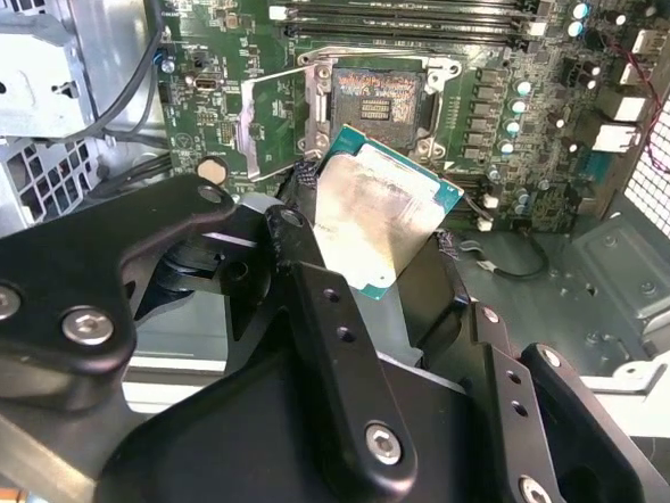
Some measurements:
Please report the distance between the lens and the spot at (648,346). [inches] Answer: It's 8.9 inches away.
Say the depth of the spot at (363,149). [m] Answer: It's about 0.133 meters away.
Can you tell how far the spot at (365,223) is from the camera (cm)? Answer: It's about 14.6 centimeters away.
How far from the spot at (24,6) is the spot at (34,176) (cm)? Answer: Straight line: 9.6 centimeters.
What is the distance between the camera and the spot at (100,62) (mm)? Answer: It's 298 millimeters away.
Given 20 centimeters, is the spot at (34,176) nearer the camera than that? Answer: no
